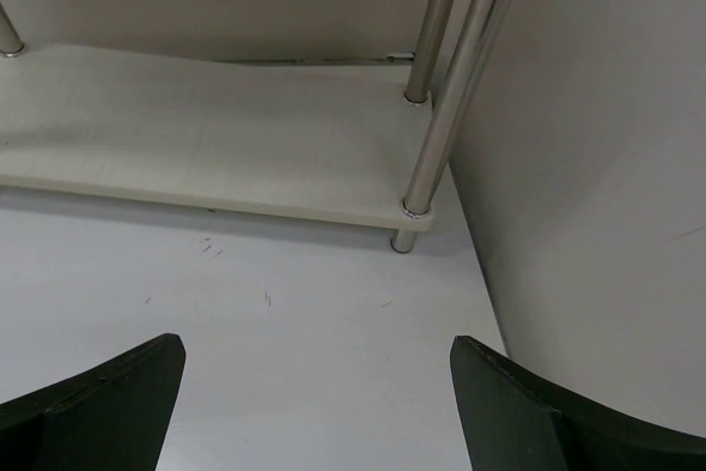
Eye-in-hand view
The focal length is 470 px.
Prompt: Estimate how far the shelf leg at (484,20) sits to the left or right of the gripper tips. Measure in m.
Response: 0.095 to the right

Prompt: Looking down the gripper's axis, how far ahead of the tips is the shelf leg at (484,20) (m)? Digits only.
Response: 0.221

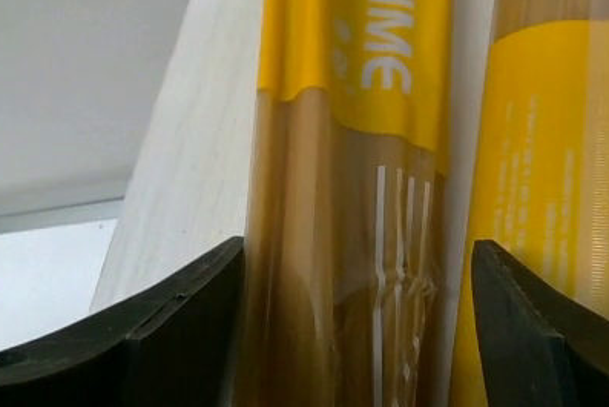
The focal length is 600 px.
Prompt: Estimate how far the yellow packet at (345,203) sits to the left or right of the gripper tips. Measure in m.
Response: 0.004 to the left

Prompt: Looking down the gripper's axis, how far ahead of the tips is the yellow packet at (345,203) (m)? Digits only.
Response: 0.015

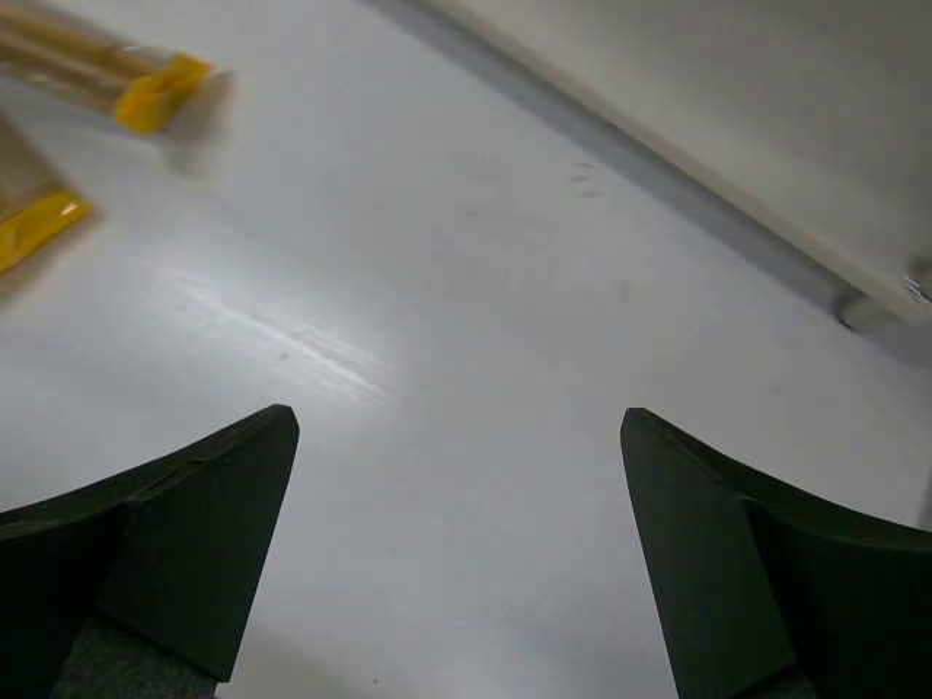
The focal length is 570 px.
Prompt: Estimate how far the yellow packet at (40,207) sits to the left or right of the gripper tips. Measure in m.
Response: 0.285 to the left

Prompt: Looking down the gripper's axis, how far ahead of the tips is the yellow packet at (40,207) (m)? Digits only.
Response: 0.226

